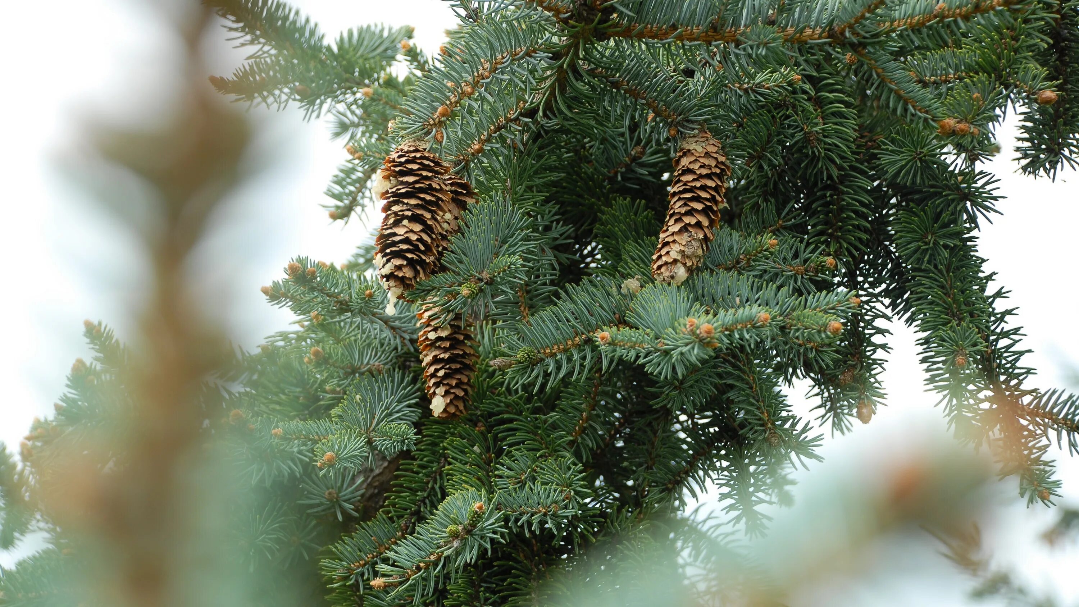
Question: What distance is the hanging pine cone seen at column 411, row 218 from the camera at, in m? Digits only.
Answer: 0.498

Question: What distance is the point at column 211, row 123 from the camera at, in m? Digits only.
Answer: 0.312

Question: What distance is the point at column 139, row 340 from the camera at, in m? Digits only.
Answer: 0.304

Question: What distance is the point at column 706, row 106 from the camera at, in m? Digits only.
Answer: 0.535

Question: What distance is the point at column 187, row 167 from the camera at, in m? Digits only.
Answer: 0.310

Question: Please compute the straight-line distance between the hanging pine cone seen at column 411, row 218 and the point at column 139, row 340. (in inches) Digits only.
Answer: 8.3

